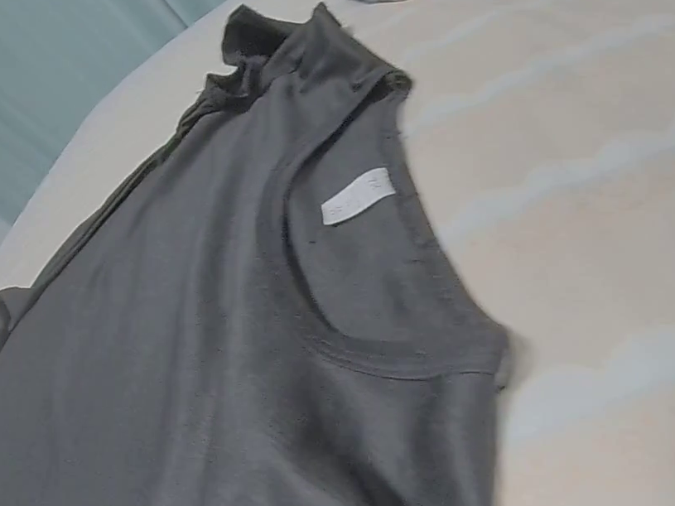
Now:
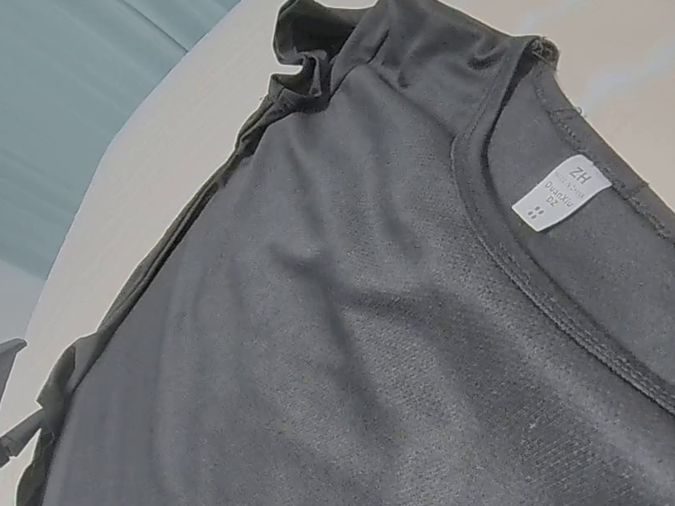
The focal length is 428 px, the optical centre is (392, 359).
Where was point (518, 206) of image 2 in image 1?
[326, 205]
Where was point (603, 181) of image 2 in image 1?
[389, 189]
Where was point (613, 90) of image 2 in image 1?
[436, 116]
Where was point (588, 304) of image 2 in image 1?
[338, 283]
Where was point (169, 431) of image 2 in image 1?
[65, 364]
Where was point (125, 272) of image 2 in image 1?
[72, 230]
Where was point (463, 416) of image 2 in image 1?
[232, 358]
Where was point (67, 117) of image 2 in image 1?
[62, 72]
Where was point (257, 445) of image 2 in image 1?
[115, 375]
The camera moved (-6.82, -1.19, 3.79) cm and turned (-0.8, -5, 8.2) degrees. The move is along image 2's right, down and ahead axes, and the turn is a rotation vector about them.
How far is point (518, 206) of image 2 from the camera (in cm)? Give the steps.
Same point in image 1: (326, 205)
Lens distortion: too large to triangulate
Depth by eye ≈ 14.4 cm
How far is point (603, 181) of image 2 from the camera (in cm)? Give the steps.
Same point in image 1: (389, 189)
Lens distortion: too large to triangulate
Depth by eye ≈ 12.9 cm
